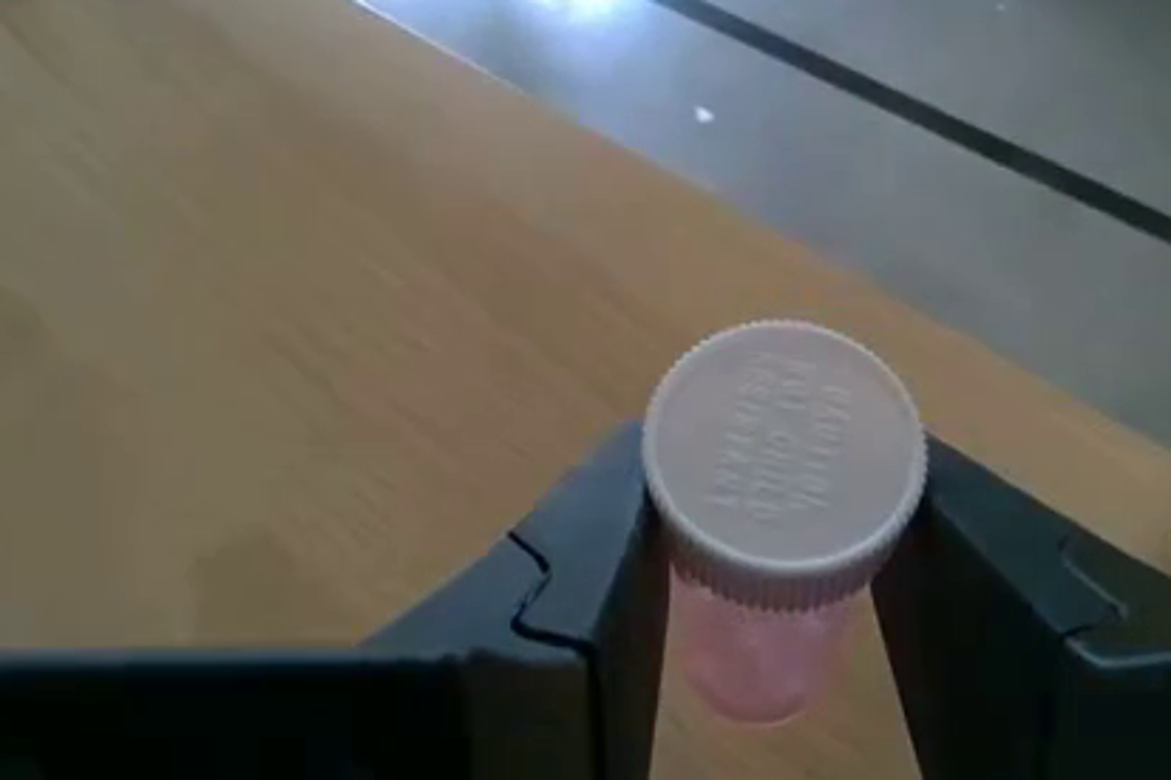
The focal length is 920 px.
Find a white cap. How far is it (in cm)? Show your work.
Location: (786, 441)
Edge pixels: (785, 321), (785, 608)
Size in pixels = 608 − 321 = 287 px
Physical size ≈ 2.7 cm
Depth = focal length × physical size ÷ size in pixels = 920 × 2.7 ÷ 287 = 8.7 cm
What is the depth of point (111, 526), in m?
0.157
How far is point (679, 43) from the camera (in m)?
1.908
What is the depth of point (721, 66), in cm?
186.2
